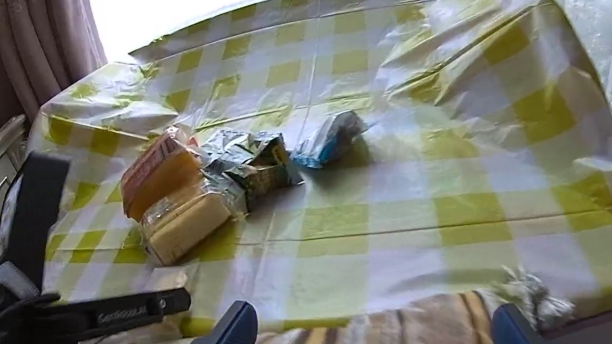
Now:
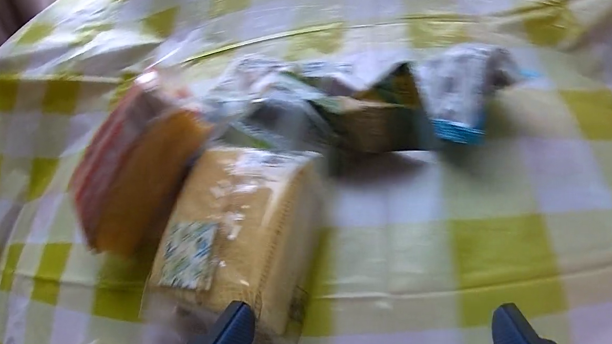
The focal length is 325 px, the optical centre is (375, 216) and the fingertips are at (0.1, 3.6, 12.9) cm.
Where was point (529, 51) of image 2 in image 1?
[408, 110]
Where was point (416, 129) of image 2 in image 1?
[290, 174]
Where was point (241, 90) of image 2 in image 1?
[219, 148]
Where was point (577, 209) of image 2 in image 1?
[394, 201]
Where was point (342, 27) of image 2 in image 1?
[288, 108]
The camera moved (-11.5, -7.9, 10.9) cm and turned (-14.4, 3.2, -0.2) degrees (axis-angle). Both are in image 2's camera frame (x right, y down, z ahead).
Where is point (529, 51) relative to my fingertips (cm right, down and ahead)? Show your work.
Same point in image 1: (408, 110)
Lens distortion: too large to triangulate
Estimated depth ≈ 23.6 cm
Right of the camera ≈ 13.5 cm
Down from the camera ≈ -14.6 cm
Offset = (right, down, depth) - fingertips = (13.5, -14.6, 23.6) - (0.1, 3.6, 12.9) = (13.4, -18.2, 10.7) cm
If I closed now, would that point be between the fingertips? no
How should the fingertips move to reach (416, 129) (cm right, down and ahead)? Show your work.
Same point in image 1: (290, 174)
Lens distortion: small
Without the rotation = (290, 174) rotated by (14.4, -3.2, 0.2) degrees = (264, 84)
Shift in x = 264 - 416 = -152 px
Pixels from centre = 264 - 375 = -111 px
Depth = (focal length · move right - pixels from centre · move ahead) / shift = (325 · (-11.5) - (-111) · 10.9) / (-152) = (-3737.5 - (-1209.9)) / (-152) = -2527.6 / (-152) = 16.6 cm
Right of the camera ≈ 2.2 cm
Down from the camera ≈ -4.6 cm
Offset = (right, down, depth) - fingertips = (2.2, -4.6, 16.6) - (0.1, 3.6, 12.9) = (2.1, -8.2, 3.7) cm
If I closed now, would that point be between the fingertips? no
